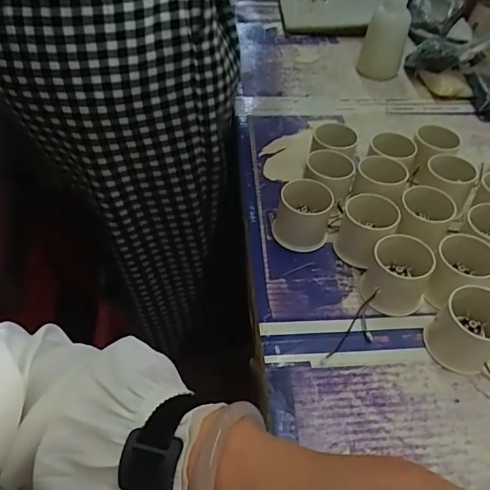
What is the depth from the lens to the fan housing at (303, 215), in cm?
45.2
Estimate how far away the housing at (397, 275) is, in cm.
40.6
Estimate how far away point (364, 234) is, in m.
0.415
